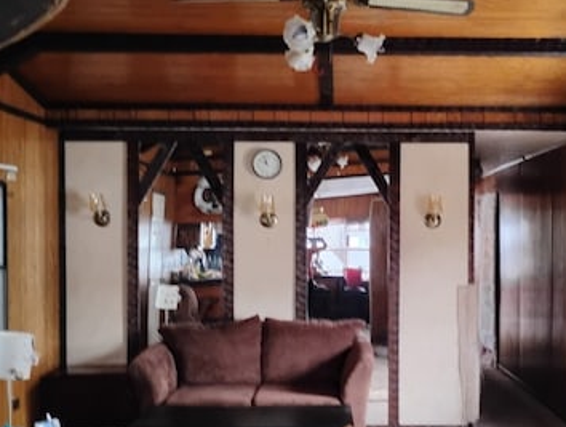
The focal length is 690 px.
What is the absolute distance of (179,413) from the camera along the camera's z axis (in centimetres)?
441

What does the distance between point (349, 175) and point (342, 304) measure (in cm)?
212

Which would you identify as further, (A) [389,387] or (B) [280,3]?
(A) [389,387]

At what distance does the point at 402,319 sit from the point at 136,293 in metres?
2.21

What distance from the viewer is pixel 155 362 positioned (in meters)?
4.89

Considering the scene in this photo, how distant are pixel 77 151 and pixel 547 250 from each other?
4.24 metres

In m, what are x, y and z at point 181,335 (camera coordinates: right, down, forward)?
(-0.77, 0.94, 5.34)

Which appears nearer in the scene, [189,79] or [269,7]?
[269,7]

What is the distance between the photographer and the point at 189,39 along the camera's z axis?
464 centimetres

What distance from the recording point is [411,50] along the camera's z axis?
14.9 ft

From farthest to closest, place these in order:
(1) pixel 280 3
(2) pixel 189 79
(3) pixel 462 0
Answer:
(2) pixel 189 79 → (1) pixel 280 3 → (3) pixel 462 0

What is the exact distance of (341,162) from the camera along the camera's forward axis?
784 centimetres

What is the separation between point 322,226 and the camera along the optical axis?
11.4m

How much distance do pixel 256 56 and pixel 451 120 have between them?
67.7 inches

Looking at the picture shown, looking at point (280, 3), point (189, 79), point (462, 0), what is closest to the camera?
point (462, 0)

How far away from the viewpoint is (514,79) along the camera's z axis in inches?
202

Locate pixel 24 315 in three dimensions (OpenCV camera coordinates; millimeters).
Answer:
(-1893, 765, 5284)

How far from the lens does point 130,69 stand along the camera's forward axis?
5.30m

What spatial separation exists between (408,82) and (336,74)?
0.56 meters

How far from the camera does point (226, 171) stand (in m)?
5.81

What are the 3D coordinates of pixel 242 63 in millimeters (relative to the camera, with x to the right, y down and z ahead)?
(-285, -1089, 5146)

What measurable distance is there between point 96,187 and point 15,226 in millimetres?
908
